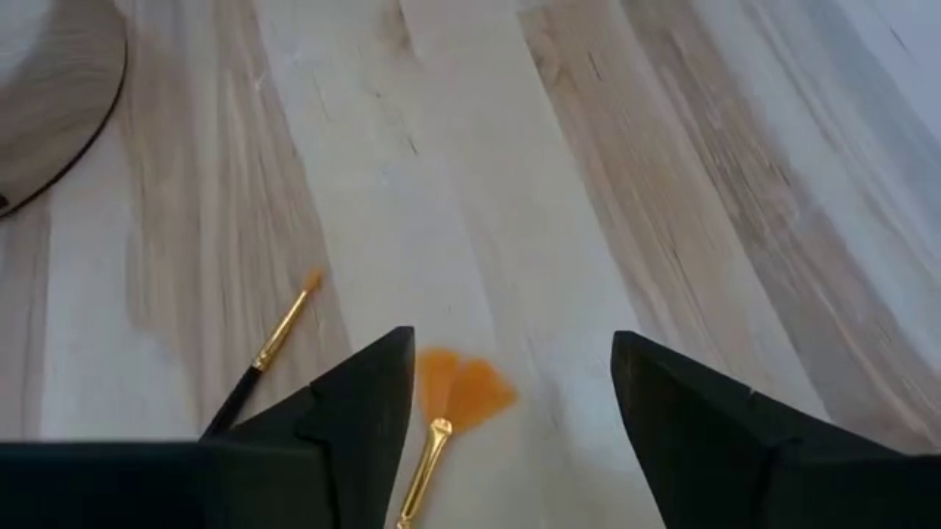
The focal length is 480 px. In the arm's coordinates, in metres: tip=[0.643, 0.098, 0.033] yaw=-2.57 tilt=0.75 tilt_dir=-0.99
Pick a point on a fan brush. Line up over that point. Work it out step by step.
Fan brush: at (459, 396)
Where the gripper would land: (508, 375)
Offset right in the image ≈ -0.015 m
Offset up in the image ≈ -0.006 m
Image right, in the arm's axes = (cos(yaw), sin(yaw)) = (cos(-2.57), sin(-2.57)) = (-0.841, -0.541)
Image up, in the arm's axes = (-sin(yaw), cos(yaw)) = (0.541, -0.841)
Move = offset right × image right + offset up × image up = -0.015 × (-0.841, -0.541) + (-0.006) × (0.541, -0.841) = (0.009, 0.013) m
Goal = tip + move = (0.643, 0.098) + (0.009, 0.013) = (0.652, 0.111) m
Distance to move = √(0.009² + 0.013²) = 0.016 m
Lined up to begin with (within 0.02 m)? 0.016 < 0.02, so yes
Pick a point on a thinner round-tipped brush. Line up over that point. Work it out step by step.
Thinner round-tipped brush: at (272, 353)
Where the gripper would land: (508, 375)
Offset right in the image ≈ -0.071 m
Offset up in the image ≈ 0.005 m
Image right, in the arm's axes = (cos(yaw), sin(yaw)) = (cos(-2.57), sin(-2.57)) = (-0.841, -0.541)
Image up, in the arm's axes = (-sin(yaw), cos(yaw)) = (0.541, -0.841)
Move = offset right × image right + offset up × image up = -0.071 × (-0.841, -0.541) + 0.005 × (0.541, -0.841) = (0.062, 0.034) m
Goal = tip + move = (0.643, 0.098) + (0.062, 0.034) = (0.705, 0.132) m
Distance to move = √(0.062² + 0.034²) = 0.071 m
Lined up to begin with (within 0.02 m)? 0.071 ≥ 0.02, so no
